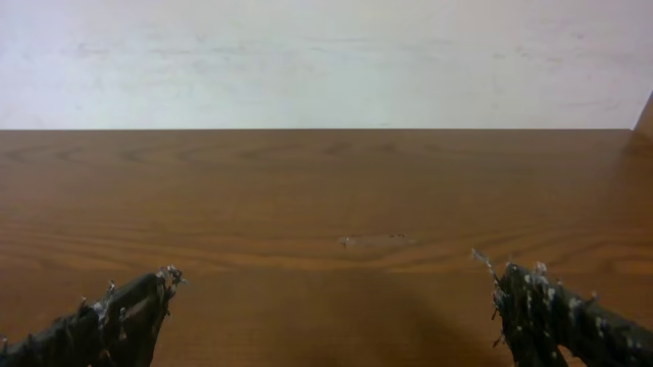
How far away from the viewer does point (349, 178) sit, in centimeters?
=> 46.7 cm
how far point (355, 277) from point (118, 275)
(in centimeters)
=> 22.8 cm
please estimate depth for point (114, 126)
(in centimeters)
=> 62.2 cm
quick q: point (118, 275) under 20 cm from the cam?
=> nope
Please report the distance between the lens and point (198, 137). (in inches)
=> 23.2 in
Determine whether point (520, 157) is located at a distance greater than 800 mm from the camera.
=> nope
